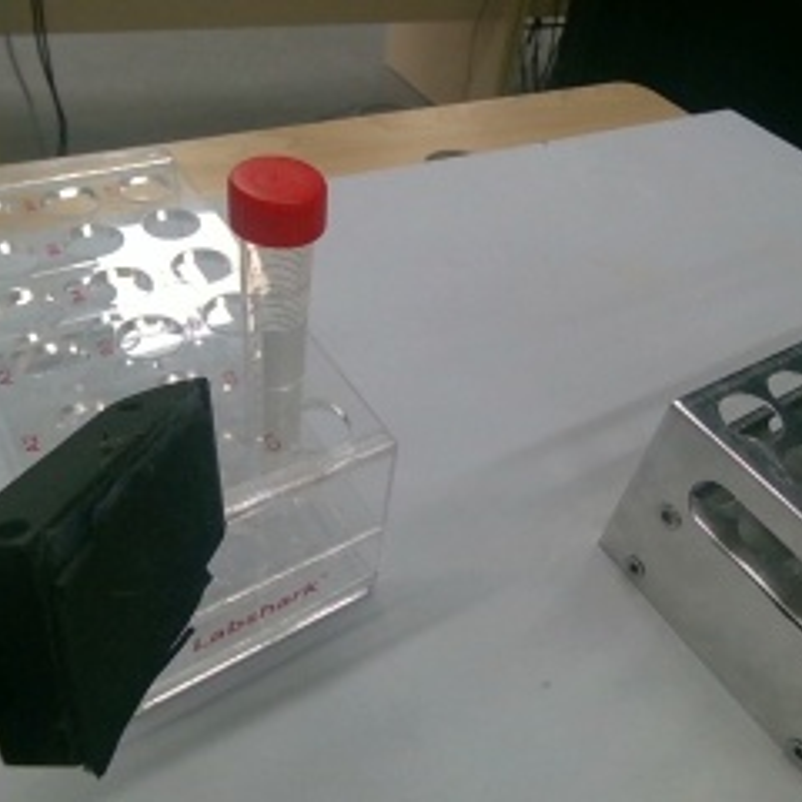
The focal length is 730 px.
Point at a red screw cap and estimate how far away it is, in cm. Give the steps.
Pixel: (275, 202)
Opposite edges: (228, 202), (325, 202)
Apparent size = 325 - 228 = 97 px
Actual size ~ 2.0 cm
Depth = focal length * actual size / apparent size = 730 * 2.0 / 97 = 15.1 cm
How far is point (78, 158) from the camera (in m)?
0.244
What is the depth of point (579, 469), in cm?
28.2
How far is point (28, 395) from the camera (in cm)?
17.5
